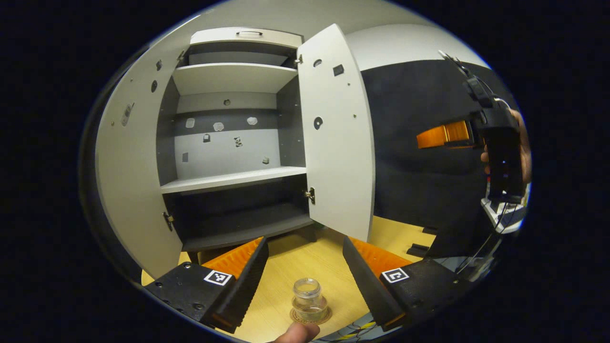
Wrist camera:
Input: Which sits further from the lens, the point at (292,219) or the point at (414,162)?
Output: The point at (414,162).
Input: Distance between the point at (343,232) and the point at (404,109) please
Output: 109.0 cm.
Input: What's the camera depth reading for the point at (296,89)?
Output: 51.0 cm.
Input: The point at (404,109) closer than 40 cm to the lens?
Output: No.
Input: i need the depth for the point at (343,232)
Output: 37.9 cm.
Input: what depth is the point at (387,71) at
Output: 81.1 cm.
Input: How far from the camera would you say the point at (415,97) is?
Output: 87.6 cm.
